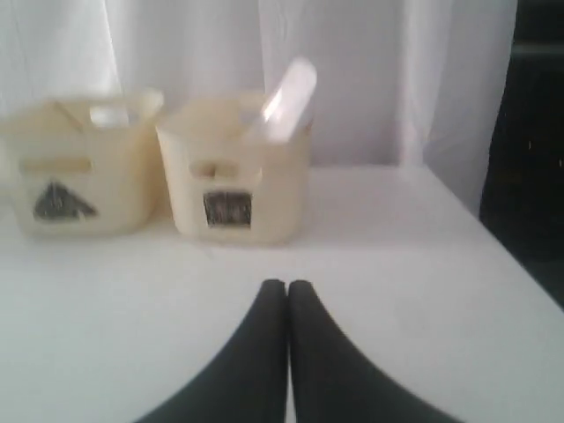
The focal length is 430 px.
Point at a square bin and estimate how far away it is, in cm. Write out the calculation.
Pixel: (236, 189)
Edges: (165, 168), (307, 168)
Apparent size = 307 - 165 = 142 px
True size ~ 16.2 cm
Distance = focal length * true size / apparent size = 430 * 16.2 / 142 = 49.1 cm
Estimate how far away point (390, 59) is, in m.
0.739
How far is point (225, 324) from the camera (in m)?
0.399
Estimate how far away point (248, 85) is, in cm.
75.0
